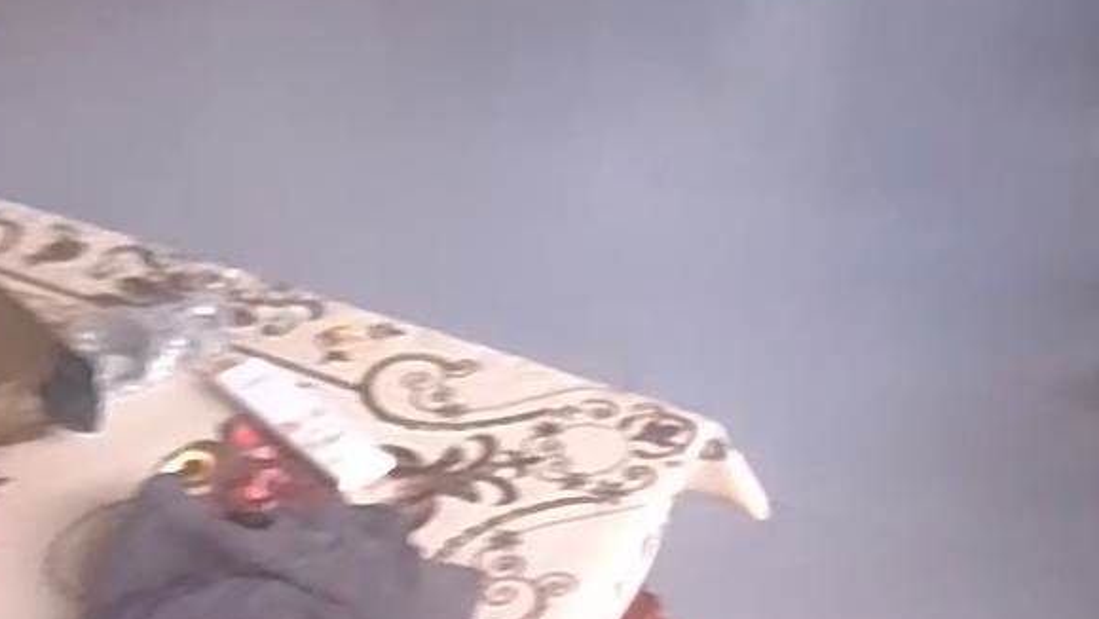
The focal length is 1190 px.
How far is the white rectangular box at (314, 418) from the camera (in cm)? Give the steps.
Endpoints: (230, 364), (377, 483)
Actual size ≈ 11.9 cm
Apparent size = sqrt((377 - 230)^2 + (483 - 364)^2) = 189 px
Depth = focal length * actual size / apparent size = 1190 * 11.9 / 189 = 74.9 cm
